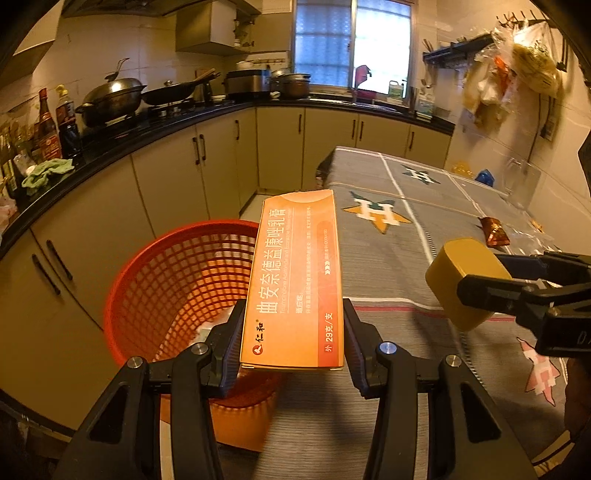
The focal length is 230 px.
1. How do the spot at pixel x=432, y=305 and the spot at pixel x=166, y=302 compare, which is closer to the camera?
the spot at pixel x=432, y=305
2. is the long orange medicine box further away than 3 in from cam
yes
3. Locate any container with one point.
x=447, y=282
